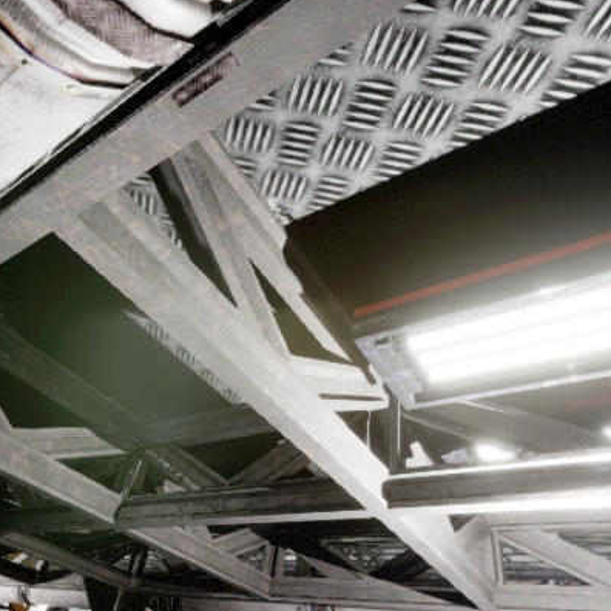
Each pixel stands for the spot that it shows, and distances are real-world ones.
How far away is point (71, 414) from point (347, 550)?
732 inches

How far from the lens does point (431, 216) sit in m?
2.09

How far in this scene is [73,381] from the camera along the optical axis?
3256mm

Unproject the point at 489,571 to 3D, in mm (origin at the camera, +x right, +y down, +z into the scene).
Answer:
(1390, 2049, 3762)

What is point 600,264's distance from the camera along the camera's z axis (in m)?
1.75

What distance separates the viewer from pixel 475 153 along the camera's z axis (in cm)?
188

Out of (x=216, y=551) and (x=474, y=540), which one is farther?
(x=216, y=551)

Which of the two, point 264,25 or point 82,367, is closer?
point 264,25

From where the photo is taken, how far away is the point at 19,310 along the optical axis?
9.18ft

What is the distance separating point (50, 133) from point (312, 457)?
1.52 metres

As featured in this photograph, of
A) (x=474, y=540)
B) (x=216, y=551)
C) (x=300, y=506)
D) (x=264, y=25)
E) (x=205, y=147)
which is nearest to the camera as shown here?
(x=264, y=25)

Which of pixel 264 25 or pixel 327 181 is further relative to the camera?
pixel 327 181

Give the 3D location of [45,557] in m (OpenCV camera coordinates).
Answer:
(-2.66, 2.59, 4.50)

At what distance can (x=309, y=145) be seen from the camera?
6.24 feet

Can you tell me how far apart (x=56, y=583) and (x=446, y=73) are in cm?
717

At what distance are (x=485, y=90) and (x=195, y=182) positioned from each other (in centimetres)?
97

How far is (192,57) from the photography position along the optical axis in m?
0.95

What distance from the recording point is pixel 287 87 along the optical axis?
1756 mm

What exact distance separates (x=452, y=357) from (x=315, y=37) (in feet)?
5.12

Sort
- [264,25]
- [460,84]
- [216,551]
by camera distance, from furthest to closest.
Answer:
1. [216,551]
2. [460,84]
3. [264,25]

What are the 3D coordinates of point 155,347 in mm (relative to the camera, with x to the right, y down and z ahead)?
(-934, 269, 2934)

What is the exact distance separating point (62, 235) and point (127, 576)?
5.49 meters

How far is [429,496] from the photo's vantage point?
7.57ft
